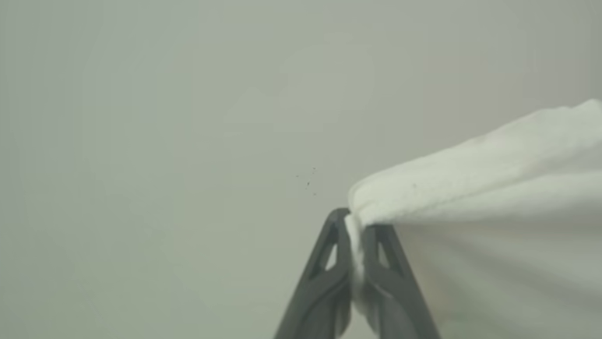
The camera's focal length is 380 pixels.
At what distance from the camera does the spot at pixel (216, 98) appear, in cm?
Looks like 36.9 cm.
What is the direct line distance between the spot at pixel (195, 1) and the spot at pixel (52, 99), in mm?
I get 150 mm.
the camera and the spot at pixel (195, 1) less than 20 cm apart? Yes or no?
No.
